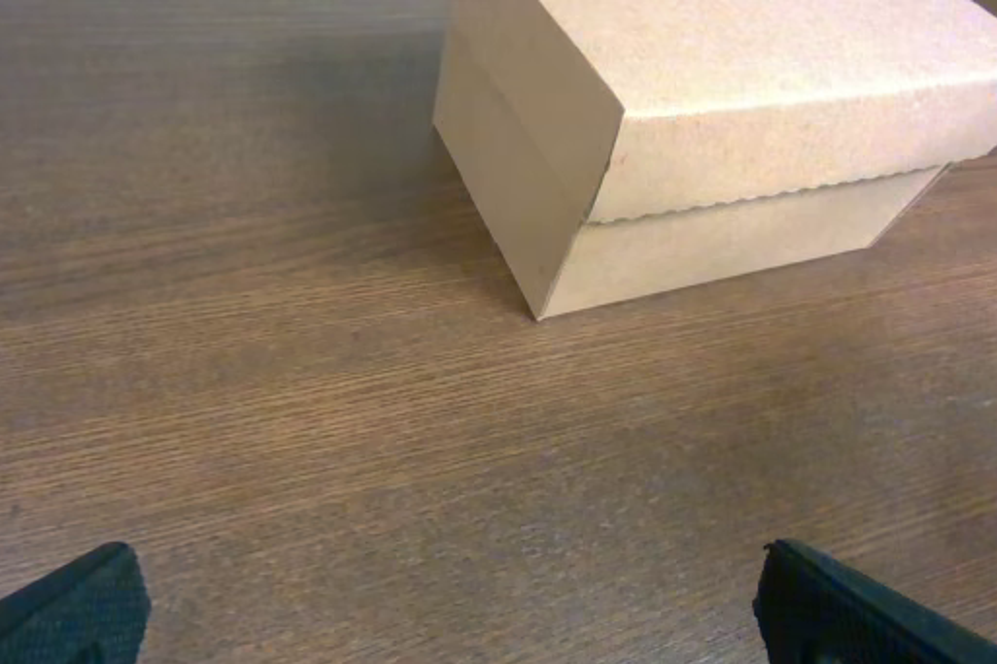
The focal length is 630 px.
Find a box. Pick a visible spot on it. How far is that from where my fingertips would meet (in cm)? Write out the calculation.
Where the fingertips would meet: at (452, 574), depth ≈ 9.5 cm
Box: at (698, 142), depth ≈ 19.3 cm
Ahead = object depth − fingertip depth = 19.3 − 9.5 = 9.8 cm
Right of the fingertips ≈ 7.5 cm
Down from the fingertips ≈ -9.8 cm
Distance = √(ahead² + right² + down²) = √(9.8² + 7.5² + (-9.8)²) = 15.8 cm
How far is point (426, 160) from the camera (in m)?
0.305
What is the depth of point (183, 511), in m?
0.196
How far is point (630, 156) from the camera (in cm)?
18.8
